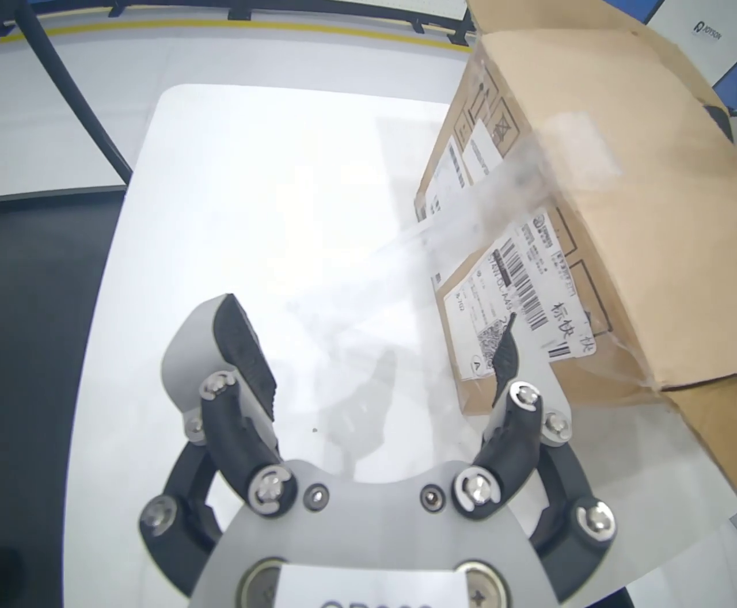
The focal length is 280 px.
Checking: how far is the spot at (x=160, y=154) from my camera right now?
11.3in or so.
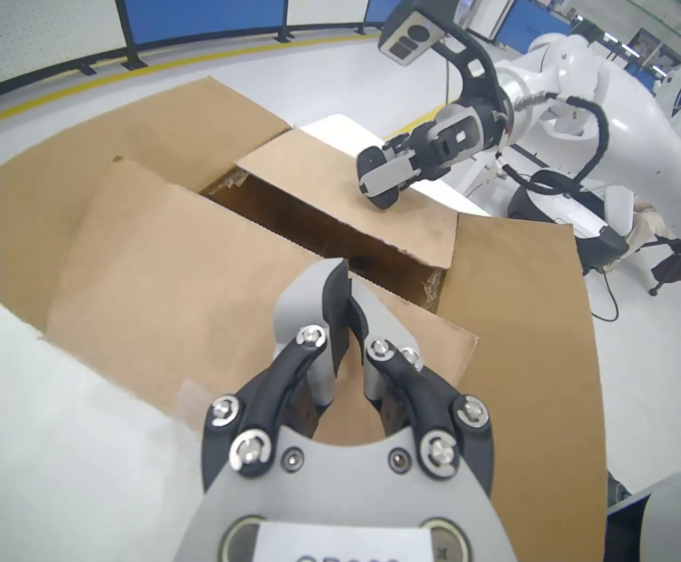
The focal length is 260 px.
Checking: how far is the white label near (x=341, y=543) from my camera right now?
1.8in or so.
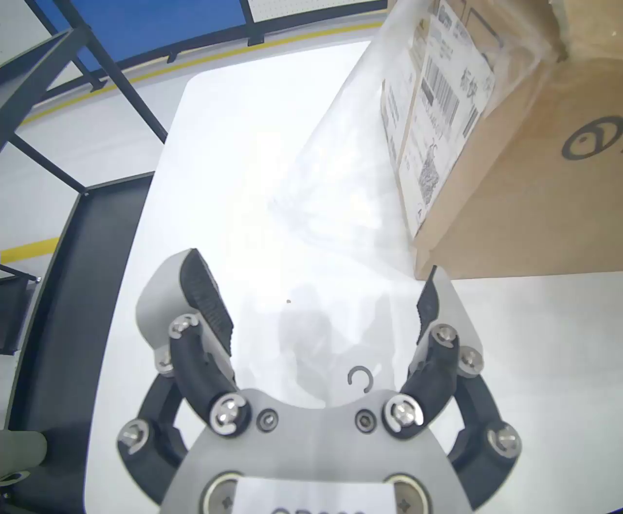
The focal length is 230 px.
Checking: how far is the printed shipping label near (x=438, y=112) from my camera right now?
4.9in or so.
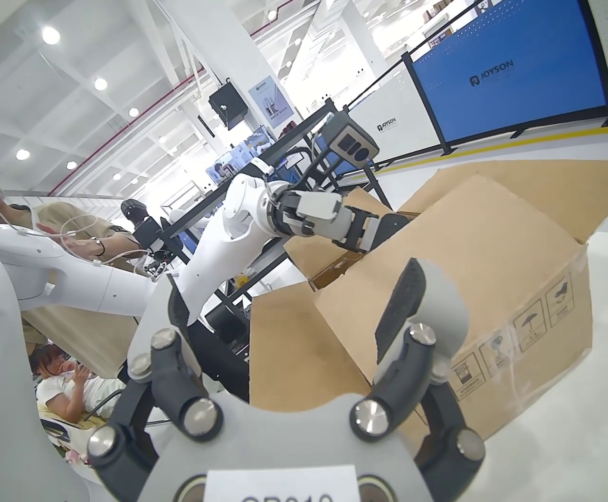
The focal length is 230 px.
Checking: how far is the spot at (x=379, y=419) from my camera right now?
2.2in or so.
